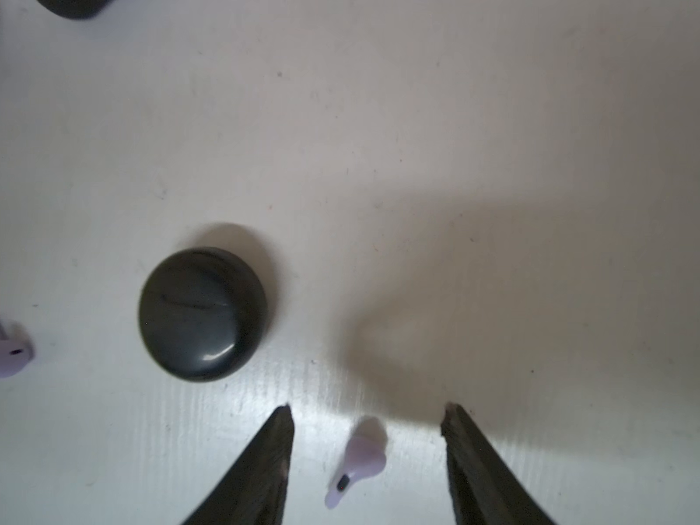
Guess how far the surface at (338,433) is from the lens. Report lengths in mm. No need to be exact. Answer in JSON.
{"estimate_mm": 124}
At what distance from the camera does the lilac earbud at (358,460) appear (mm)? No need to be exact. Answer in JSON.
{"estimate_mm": 113}
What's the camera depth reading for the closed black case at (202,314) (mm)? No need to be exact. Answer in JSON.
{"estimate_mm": 111}
